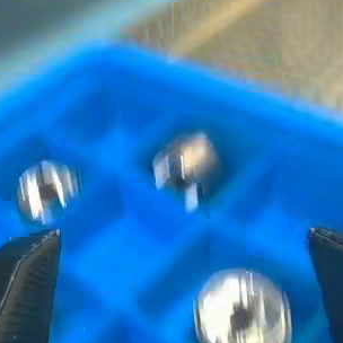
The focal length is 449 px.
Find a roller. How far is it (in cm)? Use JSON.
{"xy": [240, 320], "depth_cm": 15.8}
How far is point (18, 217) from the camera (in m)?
0.212
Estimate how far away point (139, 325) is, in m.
0.162
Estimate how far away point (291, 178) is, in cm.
20.5
